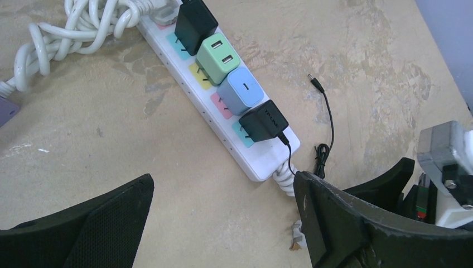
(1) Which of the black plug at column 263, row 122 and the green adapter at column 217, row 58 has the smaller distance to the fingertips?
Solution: the black plug
